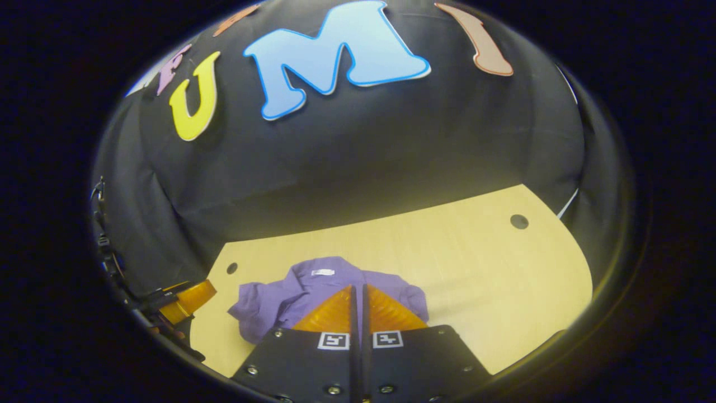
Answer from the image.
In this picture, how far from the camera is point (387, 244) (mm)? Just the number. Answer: 400
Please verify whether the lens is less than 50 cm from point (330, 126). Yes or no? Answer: yes
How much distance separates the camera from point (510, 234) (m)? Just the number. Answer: 0.295
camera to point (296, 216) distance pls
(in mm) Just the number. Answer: 502
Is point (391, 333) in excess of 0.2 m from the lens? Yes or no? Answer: no
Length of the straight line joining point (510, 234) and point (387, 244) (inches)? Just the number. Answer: 11.5
